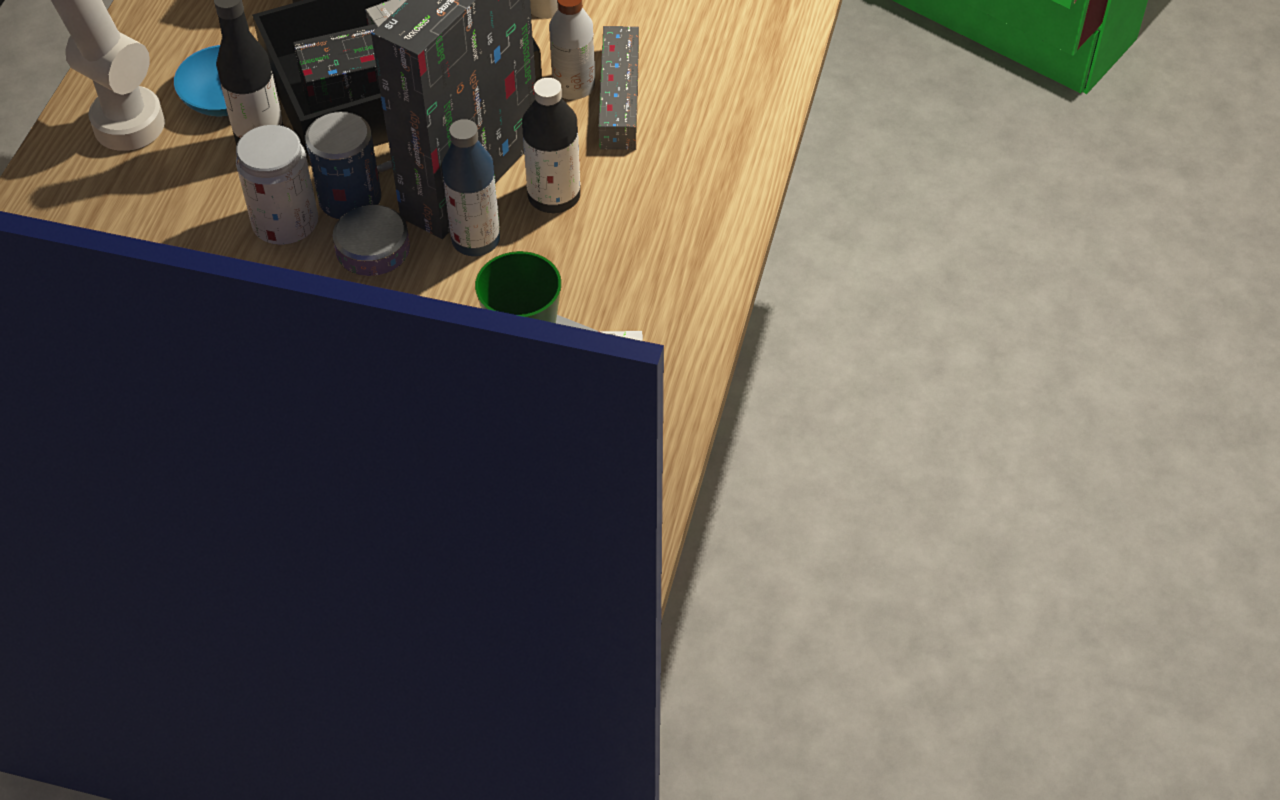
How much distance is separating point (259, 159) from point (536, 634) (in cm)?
62.9

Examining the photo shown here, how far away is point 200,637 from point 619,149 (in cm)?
75.0

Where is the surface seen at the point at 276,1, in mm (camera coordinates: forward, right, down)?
(2389, -469, -514)

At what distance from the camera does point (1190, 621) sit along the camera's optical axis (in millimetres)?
2680

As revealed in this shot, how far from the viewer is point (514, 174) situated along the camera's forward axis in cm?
220.4

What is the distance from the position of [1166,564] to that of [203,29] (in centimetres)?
156.1

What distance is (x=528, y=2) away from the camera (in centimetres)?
206.6

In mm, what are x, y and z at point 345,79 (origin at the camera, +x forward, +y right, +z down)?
(2211, -352, -383)

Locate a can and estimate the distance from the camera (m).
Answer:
[371,240], 2.096 m

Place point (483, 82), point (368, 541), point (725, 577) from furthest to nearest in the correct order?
point (725, 577) → point (483, 82) → point (368, 541)

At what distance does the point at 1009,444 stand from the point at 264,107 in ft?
4.278

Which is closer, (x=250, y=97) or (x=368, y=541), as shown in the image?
(x=368, y=541)

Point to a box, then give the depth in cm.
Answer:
(619, 88), 223.5 cm

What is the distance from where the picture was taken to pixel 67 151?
2230 mm

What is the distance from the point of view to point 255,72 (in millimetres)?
2107

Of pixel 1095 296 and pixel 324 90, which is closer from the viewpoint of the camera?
pixel 324 90

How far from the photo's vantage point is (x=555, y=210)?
2163 mm

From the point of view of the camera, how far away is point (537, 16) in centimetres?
236.9

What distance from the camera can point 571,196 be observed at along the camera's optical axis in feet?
7.075
